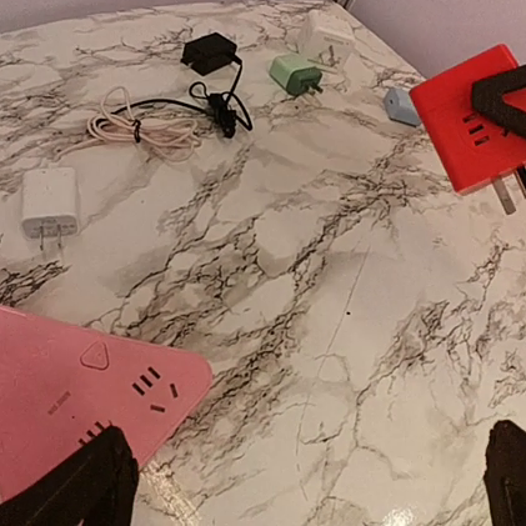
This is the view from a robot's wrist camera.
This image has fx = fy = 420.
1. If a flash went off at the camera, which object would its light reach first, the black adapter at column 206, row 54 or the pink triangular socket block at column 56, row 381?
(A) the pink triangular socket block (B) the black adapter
(A) the pink triangular socket block
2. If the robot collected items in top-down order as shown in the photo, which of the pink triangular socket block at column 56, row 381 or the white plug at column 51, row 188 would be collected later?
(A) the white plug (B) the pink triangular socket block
(B) the pink triangular socket block
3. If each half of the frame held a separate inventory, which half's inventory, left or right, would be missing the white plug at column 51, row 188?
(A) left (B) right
(B) right
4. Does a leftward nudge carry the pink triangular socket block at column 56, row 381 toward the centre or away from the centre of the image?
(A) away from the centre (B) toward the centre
(A) away from the centre
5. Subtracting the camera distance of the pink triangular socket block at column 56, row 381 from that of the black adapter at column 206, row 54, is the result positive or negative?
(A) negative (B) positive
(B) positive
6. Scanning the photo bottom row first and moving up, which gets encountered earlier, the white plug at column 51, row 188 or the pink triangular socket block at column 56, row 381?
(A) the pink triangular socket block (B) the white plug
(A) the pink triangular socket block
